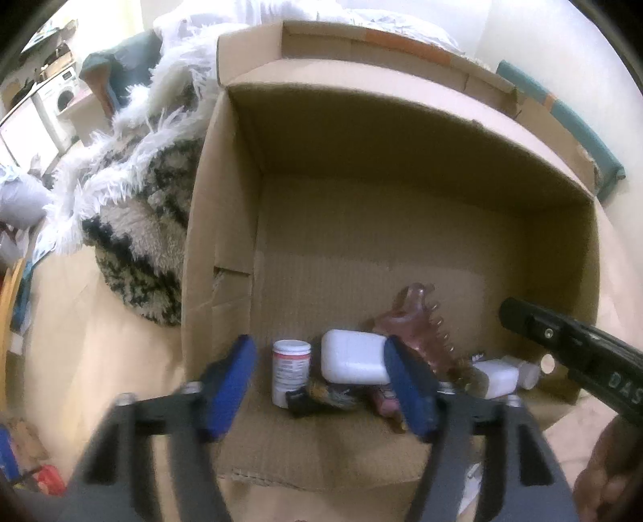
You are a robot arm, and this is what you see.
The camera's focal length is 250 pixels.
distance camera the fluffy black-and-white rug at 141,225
14.5 centimetres from the camera.
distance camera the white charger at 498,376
15.4 centimetres from the camera.
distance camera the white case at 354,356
15.7 centimetres from the camera.
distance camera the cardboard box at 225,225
11.5 centimetres from the camera.
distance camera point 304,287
18.4 centimetres from the camera.
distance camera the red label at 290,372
15.8 centimetres from the camera.
